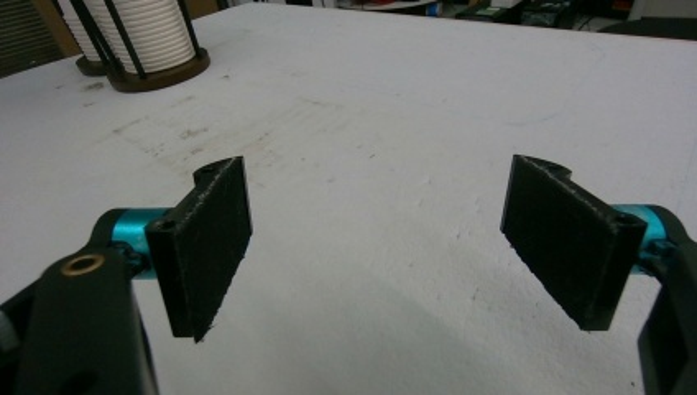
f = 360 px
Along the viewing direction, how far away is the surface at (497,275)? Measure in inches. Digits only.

5.8

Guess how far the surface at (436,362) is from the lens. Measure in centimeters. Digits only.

12.3

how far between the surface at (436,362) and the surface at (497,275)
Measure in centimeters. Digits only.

4.6

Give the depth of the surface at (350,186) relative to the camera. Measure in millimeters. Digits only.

202

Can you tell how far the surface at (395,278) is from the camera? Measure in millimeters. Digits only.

151

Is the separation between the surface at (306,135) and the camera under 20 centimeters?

nope

